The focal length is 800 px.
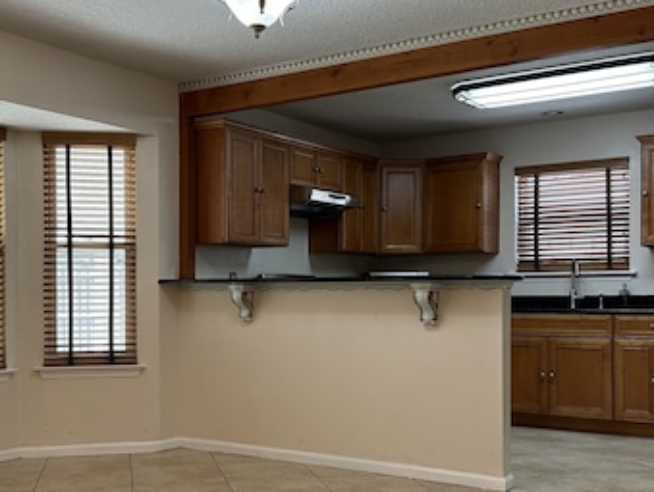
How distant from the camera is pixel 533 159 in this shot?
682 cm

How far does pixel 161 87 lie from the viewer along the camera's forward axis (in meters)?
5.14

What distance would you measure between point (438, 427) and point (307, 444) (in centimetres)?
85

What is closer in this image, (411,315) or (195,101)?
(411,315)

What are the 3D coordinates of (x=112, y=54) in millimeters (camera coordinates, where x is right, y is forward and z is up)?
(-1237, 4602, 1098)

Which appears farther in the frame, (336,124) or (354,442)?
(336,124)

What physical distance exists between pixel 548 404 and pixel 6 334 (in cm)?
387

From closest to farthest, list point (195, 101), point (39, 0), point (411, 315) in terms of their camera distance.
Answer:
point (39, 0) < point (411, 315) < point (195, 101)

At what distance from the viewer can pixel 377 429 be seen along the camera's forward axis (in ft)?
14.8

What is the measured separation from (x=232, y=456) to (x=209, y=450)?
212 mm

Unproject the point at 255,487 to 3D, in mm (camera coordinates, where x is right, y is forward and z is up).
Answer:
(-371, 4083, -1253)

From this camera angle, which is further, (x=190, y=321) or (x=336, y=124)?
(x=336, y=124)

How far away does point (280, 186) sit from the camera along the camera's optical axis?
5.73 m

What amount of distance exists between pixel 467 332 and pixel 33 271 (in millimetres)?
2569

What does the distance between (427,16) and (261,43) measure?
941 millimetres

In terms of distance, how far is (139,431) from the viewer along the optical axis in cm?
495

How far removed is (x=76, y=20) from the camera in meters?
4.00

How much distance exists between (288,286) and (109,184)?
1307mm

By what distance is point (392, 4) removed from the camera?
3954mm

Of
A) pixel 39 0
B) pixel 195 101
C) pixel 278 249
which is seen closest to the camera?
pixel 39 0

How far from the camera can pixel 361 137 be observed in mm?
7209

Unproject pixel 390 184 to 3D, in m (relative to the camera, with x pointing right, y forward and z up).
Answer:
(0.53, 7.05, 0.52)

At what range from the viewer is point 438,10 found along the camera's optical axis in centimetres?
405
